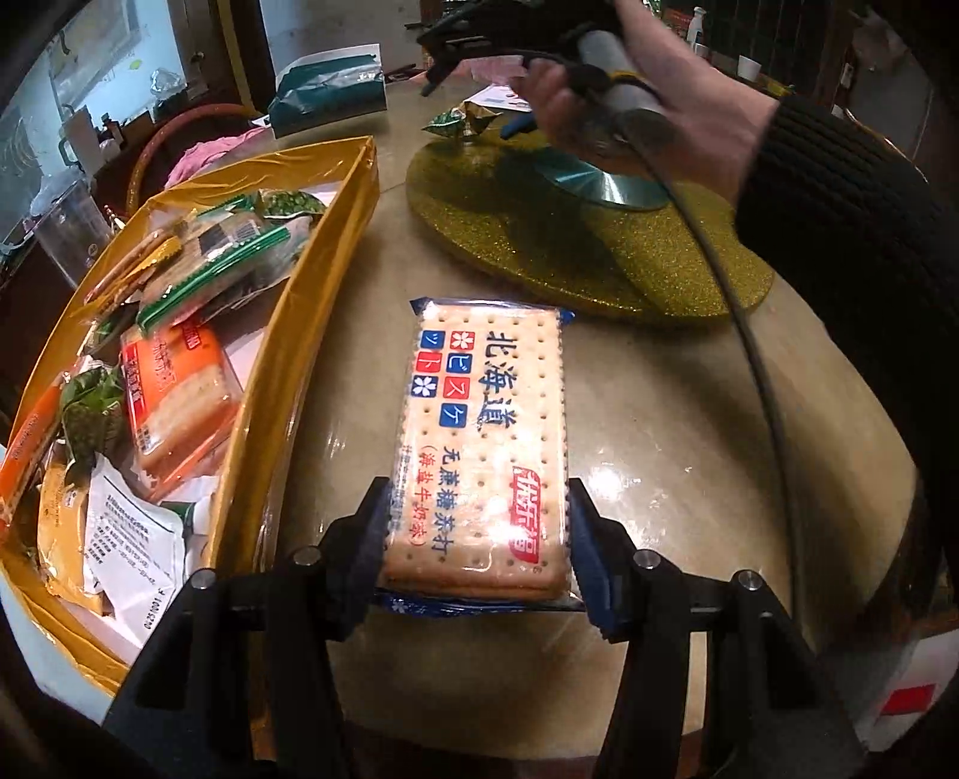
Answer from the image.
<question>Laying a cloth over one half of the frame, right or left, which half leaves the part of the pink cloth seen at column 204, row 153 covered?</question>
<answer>Left.</answer>
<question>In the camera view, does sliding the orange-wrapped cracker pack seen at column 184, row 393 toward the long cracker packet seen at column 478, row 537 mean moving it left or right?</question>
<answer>Right.</answer>
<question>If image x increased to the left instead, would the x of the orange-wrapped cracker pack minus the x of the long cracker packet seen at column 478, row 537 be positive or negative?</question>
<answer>Positive.</answer>
